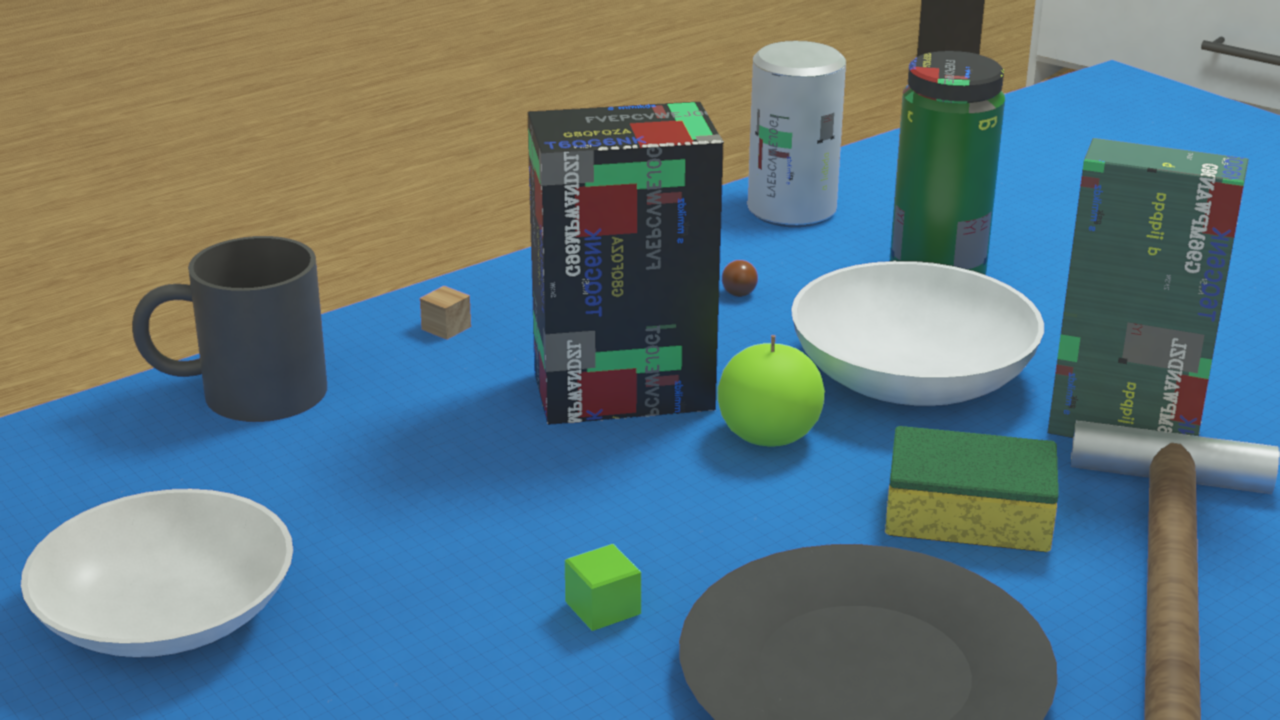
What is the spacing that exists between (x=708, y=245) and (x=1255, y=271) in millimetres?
451

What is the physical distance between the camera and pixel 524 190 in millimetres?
2926

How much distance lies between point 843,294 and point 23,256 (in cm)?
186.9

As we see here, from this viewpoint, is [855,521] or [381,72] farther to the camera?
[381,72]

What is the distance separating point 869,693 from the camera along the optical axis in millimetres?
848

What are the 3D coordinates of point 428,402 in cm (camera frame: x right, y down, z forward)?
(-12.8, 2.6, 109.3)

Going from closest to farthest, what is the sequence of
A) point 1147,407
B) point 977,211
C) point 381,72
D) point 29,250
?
1. point 1147,407
2. point 977,211
3. point 29,250
4. point 381,72

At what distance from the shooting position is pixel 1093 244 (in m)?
0.999

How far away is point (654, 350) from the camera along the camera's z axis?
1.057 m

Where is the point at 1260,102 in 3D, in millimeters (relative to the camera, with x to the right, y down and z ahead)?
(701, -291, 2036)

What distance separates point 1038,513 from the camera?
37.18 inches

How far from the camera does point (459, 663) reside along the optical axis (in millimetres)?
873

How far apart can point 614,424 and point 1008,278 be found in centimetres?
33.5

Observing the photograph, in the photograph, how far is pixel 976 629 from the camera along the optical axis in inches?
34.78

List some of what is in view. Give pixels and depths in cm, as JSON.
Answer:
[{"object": "sponge", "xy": [973, 489], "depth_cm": 94.4}, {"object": "box", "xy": [625, 260], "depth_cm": 102.6}]

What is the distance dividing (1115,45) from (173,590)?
1519 millimetres

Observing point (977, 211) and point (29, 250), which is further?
point (29, 250)

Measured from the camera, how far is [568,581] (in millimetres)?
905
